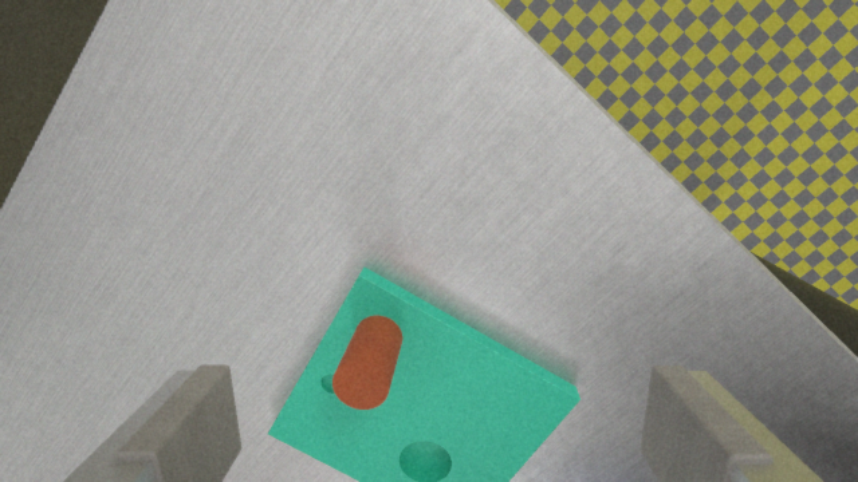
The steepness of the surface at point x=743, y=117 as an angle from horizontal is 0 degrees.
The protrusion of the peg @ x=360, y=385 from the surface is 0.042 m.
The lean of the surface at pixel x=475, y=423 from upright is 90 degrees.
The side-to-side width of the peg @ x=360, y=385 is 0.026 m.
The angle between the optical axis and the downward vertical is 19 degrees.
